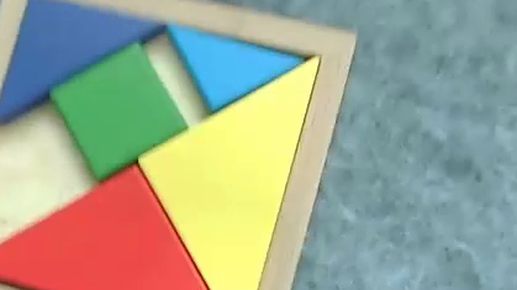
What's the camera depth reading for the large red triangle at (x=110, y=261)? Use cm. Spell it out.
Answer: eighteen centimetres
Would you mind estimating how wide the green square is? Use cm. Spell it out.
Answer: three centimetres
